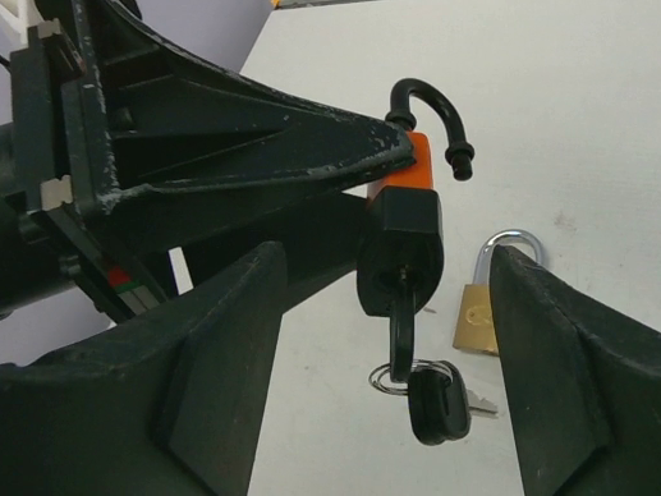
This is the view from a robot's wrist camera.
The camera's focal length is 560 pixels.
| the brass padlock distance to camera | 41.3 cm. |
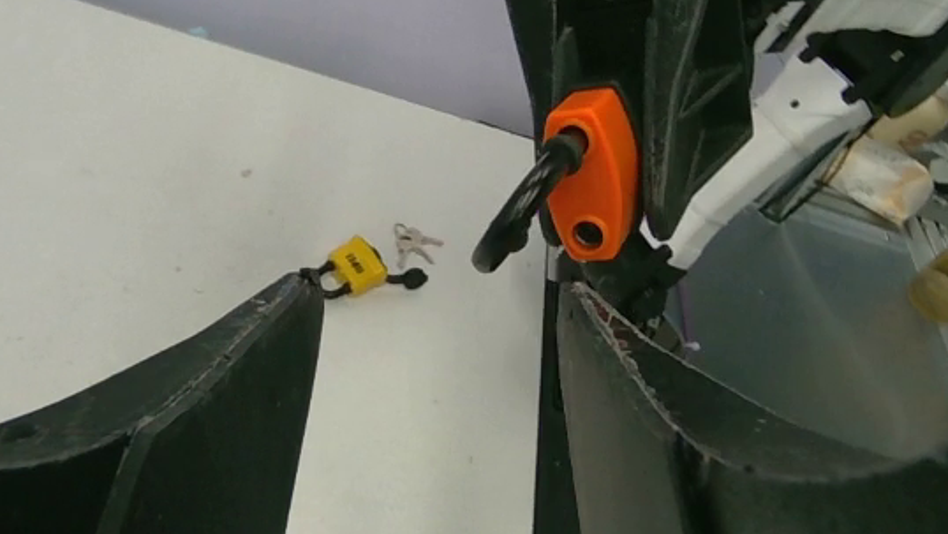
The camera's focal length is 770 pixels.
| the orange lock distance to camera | 20.0 cm. |
